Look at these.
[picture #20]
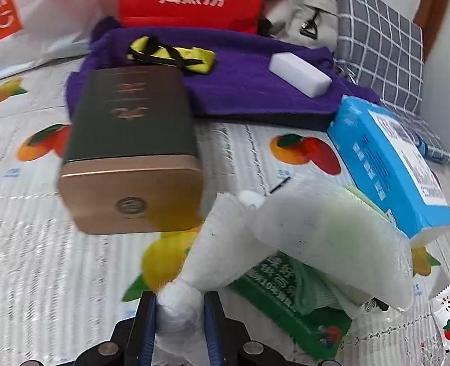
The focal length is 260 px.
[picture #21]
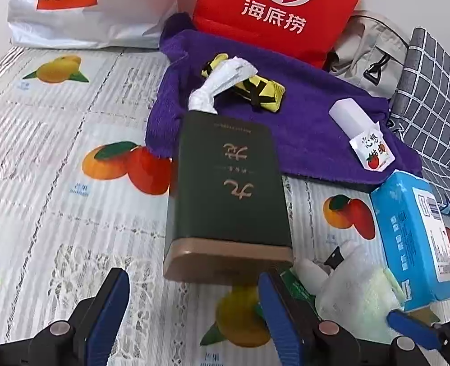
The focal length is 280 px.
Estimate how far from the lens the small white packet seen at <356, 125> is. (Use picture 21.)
366 millimetres
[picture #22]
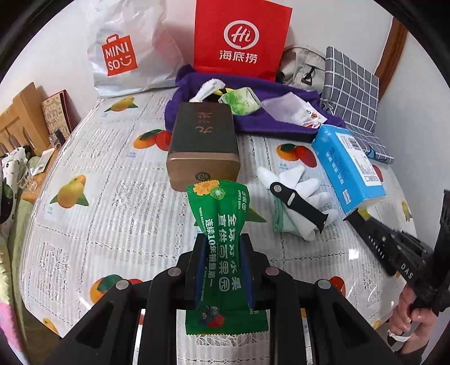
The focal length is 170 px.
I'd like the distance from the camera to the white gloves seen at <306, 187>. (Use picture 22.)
227 millimetres
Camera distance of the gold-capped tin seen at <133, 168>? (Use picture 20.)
122 millimetres
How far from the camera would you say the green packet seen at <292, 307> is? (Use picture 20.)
146 millimetres
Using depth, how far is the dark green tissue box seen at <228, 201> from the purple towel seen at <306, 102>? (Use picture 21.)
286 millimetres
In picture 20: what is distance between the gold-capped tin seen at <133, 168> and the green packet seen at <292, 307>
125 millimetres
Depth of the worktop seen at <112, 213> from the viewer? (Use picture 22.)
192 millimetres
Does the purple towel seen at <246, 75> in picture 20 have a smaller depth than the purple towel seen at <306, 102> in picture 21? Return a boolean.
True
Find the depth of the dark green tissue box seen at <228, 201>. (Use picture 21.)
176 millimetres
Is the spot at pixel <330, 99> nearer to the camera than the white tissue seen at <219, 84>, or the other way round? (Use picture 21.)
The white tissue seen at <219, 84>
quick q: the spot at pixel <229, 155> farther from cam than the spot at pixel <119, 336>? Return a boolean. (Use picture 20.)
True
